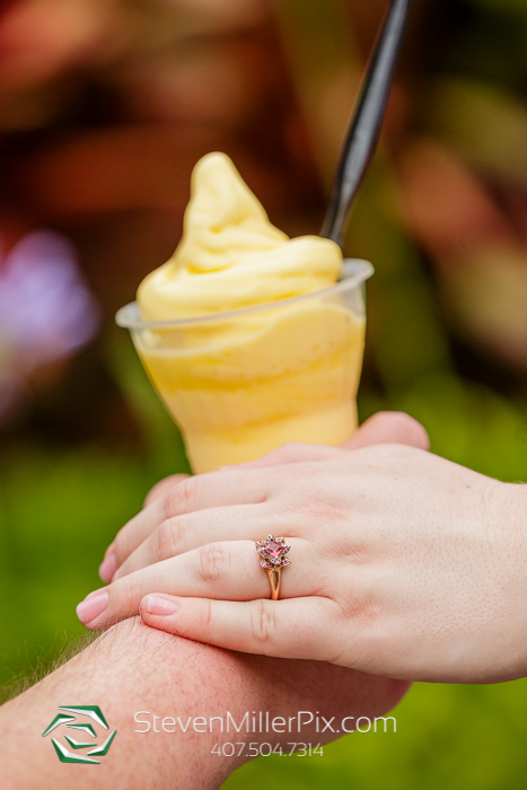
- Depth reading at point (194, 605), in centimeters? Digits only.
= 30.1
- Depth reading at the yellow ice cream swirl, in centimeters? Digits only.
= 35.2
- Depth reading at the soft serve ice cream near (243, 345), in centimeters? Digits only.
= 33.1
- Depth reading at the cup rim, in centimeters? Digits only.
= 34.5
